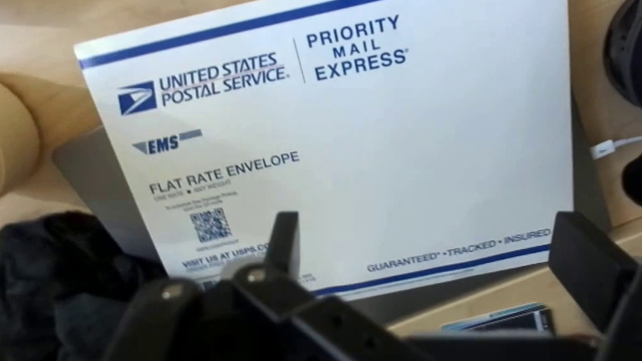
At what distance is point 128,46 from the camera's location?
1.000 feet

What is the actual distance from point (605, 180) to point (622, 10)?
127 millimetres

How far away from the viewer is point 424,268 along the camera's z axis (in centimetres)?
36.8

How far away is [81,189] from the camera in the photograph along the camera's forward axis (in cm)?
35.4

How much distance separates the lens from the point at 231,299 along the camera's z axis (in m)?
0.11

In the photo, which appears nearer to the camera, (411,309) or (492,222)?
(492,222)

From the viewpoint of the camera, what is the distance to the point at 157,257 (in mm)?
374

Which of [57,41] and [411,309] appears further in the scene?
[411,309]

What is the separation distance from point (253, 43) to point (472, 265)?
0.770 ft

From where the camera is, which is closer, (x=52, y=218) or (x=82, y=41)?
(x=82, y=41)

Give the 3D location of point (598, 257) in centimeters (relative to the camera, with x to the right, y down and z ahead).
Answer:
(7.8, 2.2, 12.9)

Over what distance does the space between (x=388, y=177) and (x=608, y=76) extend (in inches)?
6.67

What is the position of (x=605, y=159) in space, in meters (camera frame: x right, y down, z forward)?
(0.216, -0.016, 0.350)

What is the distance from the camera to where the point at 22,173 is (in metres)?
0.34

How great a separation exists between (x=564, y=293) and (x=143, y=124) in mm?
361

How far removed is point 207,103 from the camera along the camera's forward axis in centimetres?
31.7

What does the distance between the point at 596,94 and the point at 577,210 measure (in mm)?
89

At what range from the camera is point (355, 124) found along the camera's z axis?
0.32 m

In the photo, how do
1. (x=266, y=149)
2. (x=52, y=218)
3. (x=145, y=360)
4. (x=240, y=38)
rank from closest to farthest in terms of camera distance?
(x=145, y=360)
(x=240, y=38)
(x=266, y=149)
(x=52, y=218)

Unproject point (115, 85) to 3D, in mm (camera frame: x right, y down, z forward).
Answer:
(-136, -63, 313)

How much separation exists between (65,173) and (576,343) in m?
0.35

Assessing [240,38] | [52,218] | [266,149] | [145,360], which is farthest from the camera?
[52,218]

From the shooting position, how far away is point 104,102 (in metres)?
0.32
